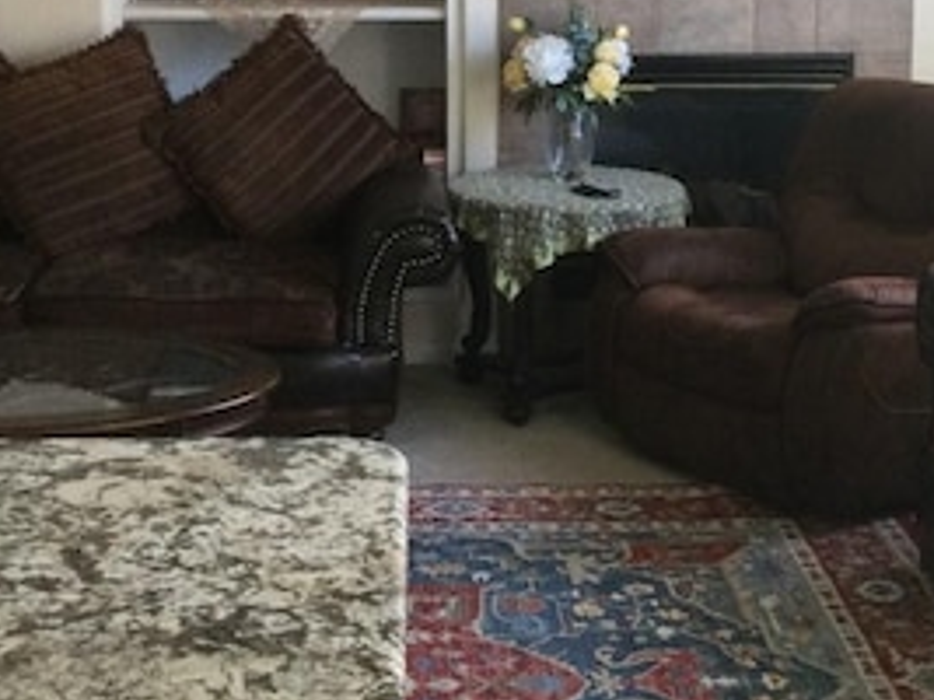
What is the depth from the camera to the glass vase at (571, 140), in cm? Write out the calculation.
Edges: (570, 101), (570, 188)
Actual span across the view ≈ 25.7 cm
Apparent span = 188 - 101 = 87 px
Focal length ≈ 1780 px
Depth = focal length × actual span / apparent span = 1780 × 25.7 / 87 = 525.8 cm
